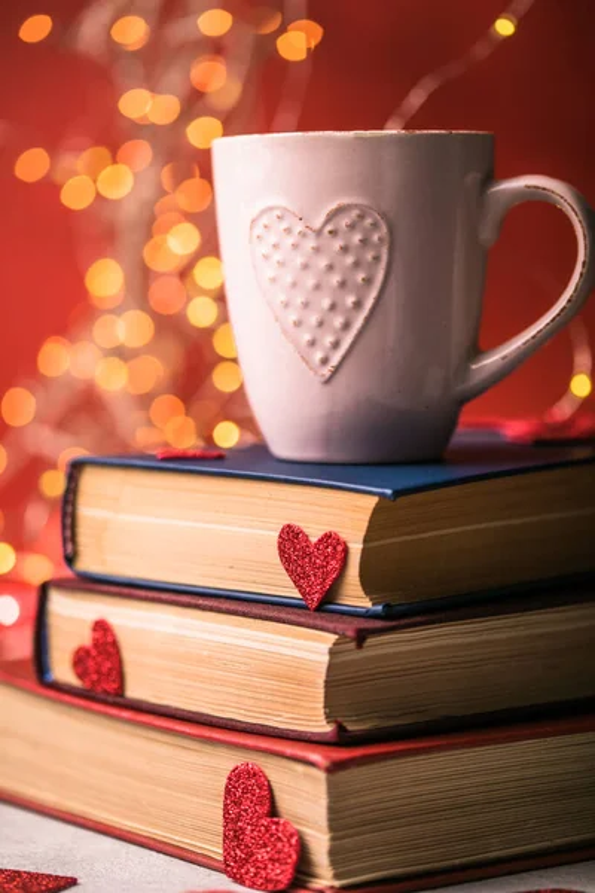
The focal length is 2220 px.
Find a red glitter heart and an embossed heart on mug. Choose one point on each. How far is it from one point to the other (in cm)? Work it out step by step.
Red glitter heart: at (311, 561), depth ~ 66.2 cm
Embossed heart on mug: at (320, 277), depth ~ 70.2 cm
Gap in the image plane ~ 8.8 cm
Depth gap = 70.2 - 66.2 = 4.0 cm
Total distance = sqrt(gap in the image plane**2 + depth gap**2) = sqrt(8.8**2 + 4.0**2) = 9.7 cm
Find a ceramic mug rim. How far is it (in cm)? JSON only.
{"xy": [359, 136], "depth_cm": 68.6}
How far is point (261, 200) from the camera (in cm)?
70.6
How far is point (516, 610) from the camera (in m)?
0.68
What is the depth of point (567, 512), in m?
0.71
